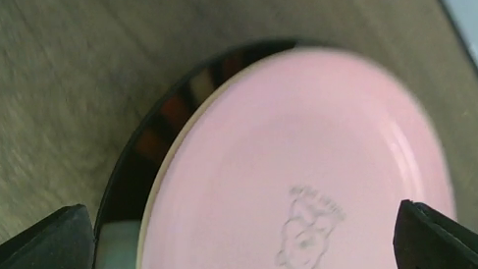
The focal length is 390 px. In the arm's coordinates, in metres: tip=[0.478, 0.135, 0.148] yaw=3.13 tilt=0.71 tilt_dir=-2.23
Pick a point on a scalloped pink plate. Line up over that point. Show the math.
Scalloped pink plate: at (287, 182)
Spot straight below the gripper: (162, 188)
Error right in the picture ≈ 0.077 m
Error up in the picture ≈ -0.005 m
Picture right, in the arm's axes = (cos(yaw), sin(yaw)) = (cos(3.13), sin(3.13)) = (-1.000, 0.012)
Picture up, in the arm's axes = (-sin(yaw), cos(yaw)) = (-0.012, -1.000)
Move = error right × picture right + error up × picture up = 0.077 × (-1.000, 0.012) + (-0.005) × (-0.012, -1.000) = (-0.077, 0.006) m
Goal = tip + move = (0.478, 0.135) + (-0.077, 0.006) = (0.401, 0.141) m
Length of the move = √((-0.077)² + 0.006²) = 0.077 m
Lined up before the move (within 0.02 m)? 0.077 ≥ 0.02, so no
